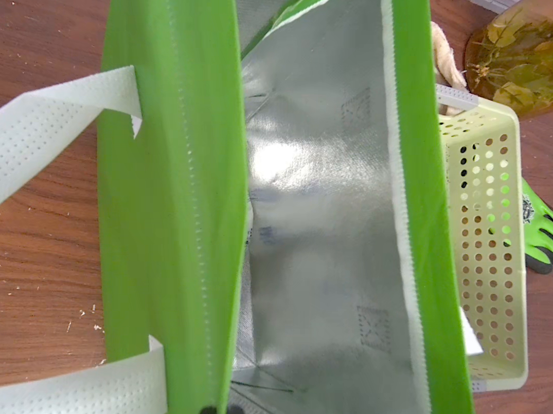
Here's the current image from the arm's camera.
<question>please estimate depth for the delivery bag @ (x=170, y=202)
Reply in plain English.</question>
<answer>10.2 centimetres, roughly.</answer>
<question>How much further from the lens than the surface at (x=14, y=336) is the surface at (x=506, y=278)? Reply in plain English.</question>
<answer>My estimate is 20.0 centimetres.</answer>
<question>What distance separates the surface at (x=518, y=253) from the camera? Reply in plain English.</question>
<answer>It's about 45.3 centimetres away.</answer>
<question>Between the surface at (x=140, y=361) and the surface at (x=36, y=238), which is nearer the lens? Reply in plain English.</question>
<answer>The surface at (x=140, y=361).</answer>
<question>The surface at (x=482, y=373) is how far from the camera? Reply in plain English.</question>
<answer>Estimated at 43.8 centimetres.</answer>
<question>How far is the surface at (x=222, y=394) to the delivery bag @ (x=170, y=202)? Reply in plain English.</question>
<answer>Around 5.2 centimetres.</answer>
